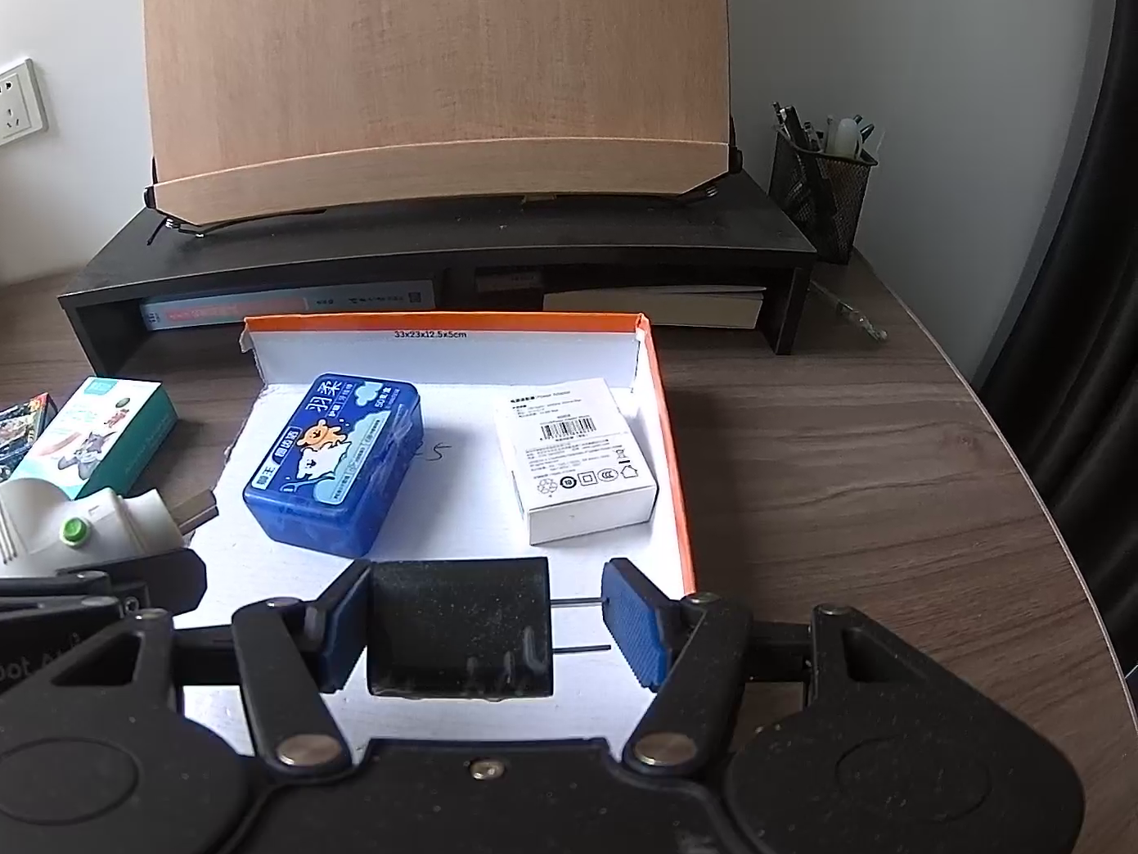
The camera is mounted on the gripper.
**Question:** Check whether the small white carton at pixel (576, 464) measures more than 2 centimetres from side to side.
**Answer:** Yes

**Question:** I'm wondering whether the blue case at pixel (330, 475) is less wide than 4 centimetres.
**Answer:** No

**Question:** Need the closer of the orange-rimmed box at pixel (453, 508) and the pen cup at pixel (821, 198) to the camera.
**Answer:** The orange-rimmed box

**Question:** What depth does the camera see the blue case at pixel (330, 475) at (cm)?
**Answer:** Around 26.0 centimetres

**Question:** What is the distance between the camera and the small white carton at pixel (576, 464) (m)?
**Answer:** Around 0.265 metres

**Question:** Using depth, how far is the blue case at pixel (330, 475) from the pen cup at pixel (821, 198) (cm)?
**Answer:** Around 42.5 centimetres

